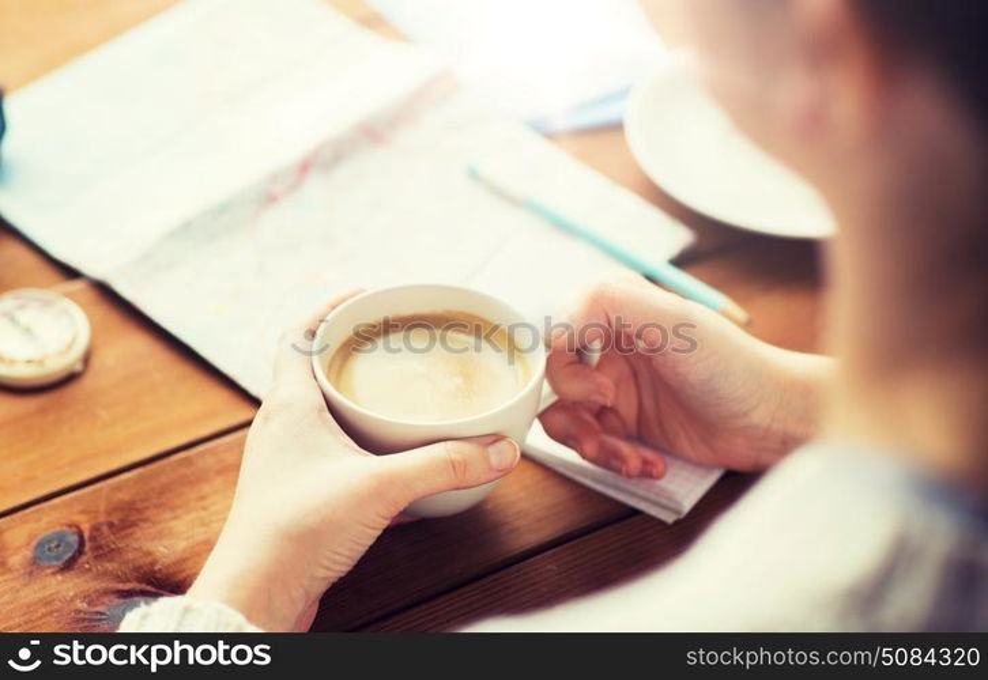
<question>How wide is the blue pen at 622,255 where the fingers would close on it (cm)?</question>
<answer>0.6cm</answer>
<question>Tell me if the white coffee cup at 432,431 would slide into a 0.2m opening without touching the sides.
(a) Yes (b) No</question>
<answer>(a)</answer>
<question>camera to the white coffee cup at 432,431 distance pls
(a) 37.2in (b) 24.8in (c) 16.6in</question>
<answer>(b)</answer>
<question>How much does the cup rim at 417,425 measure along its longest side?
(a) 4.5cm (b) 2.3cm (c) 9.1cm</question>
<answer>(c)</answer>
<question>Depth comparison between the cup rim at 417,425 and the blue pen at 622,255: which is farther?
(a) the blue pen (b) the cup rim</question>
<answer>(a)</answer>
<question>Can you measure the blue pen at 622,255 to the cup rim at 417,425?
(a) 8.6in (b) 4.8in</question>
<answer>(a)</answer>
